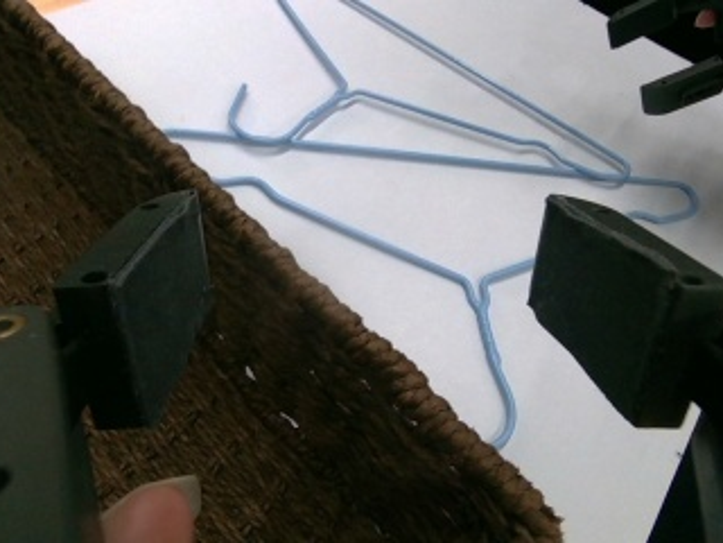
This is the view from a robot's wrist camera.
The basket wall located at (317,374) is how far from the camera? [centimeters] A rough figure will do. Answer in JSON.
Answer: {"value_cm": 16}
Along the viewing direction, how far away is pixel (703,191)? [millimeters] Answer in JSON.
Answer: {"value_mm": 395}
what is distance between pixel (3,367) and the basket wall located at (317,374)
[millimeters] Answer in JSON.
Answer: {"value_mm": 105}
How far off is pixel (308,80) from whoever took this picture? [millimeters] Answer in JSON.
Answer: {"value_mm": 368}
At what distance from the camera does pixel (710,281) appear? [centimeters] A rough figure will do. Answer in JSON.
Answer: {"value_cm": 8}
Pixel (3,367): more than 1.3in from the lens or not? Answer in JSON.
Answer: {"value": true}
